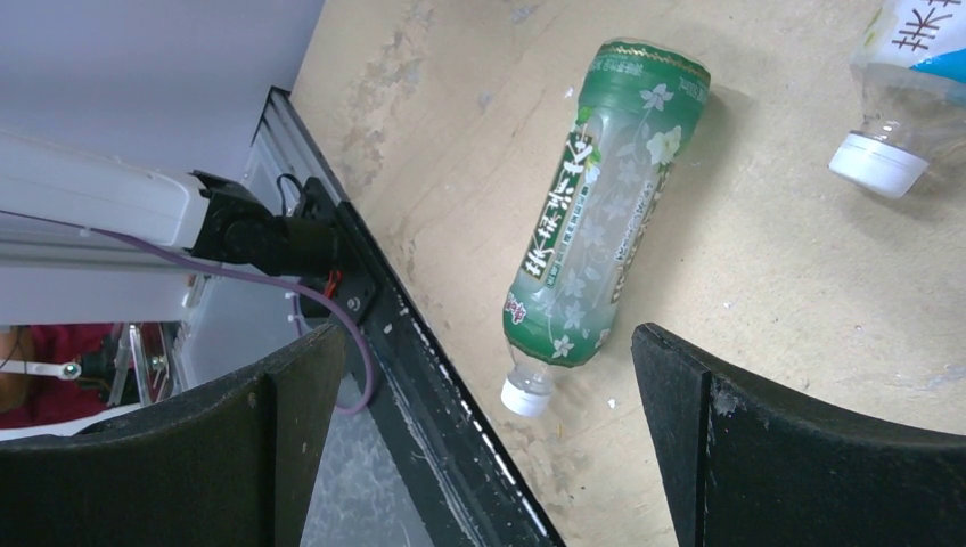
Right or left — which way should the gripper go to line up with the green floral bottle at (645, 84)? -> Right.
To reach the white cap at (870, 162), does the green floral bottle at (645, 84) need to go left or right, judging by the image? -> Right.
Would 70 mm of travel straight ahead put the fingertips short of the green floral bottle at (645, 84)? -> Yes.
